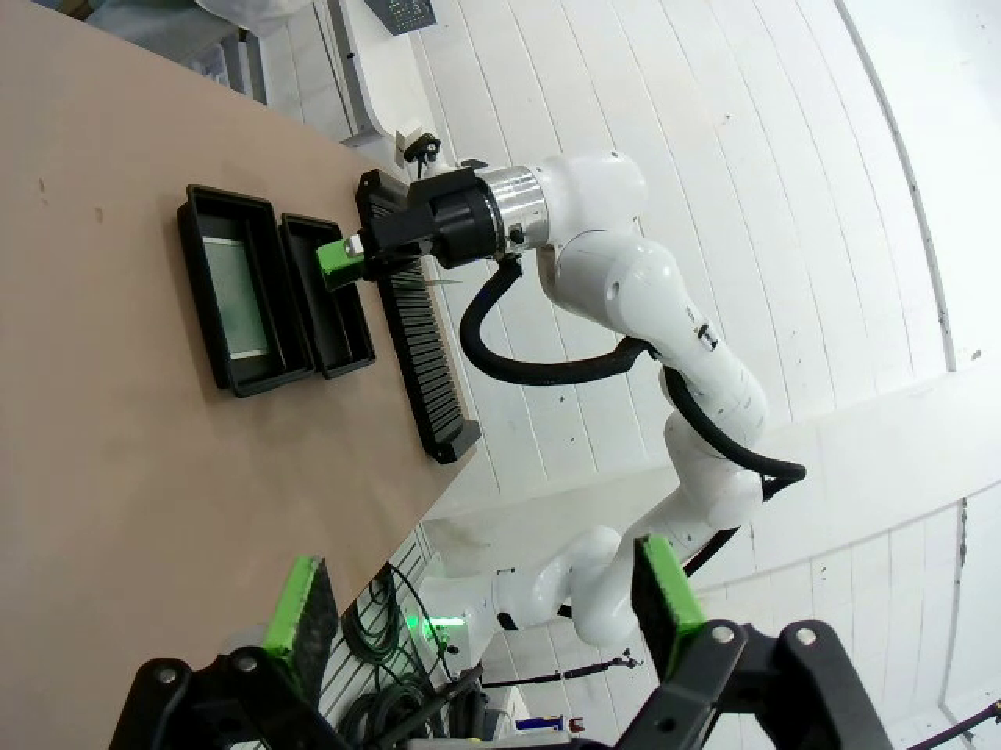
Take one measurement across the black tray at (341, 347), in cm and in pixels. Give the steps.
Real size ≈ 19.0 cm
Opposite edges: (304, 216), (349, 371)
Size in pixels = √((349 - 304)² + (371 - 216)²) = 161 px
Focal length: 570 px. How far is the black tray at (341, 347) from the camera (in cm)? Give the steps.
Depth = focal length × real size / size in pixels = 570 × 19.0 / 161 = 67.3 cm
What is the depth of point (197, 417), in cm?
40.9
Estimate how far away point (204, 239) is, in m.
0.458
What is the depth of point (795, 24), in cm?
166.5
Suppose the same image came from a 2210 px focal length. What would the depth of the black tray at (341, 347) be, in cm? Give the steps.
Depth = focal length × real size / size in pixels = 2210 × 19.0 / 161 = 260.8 cm
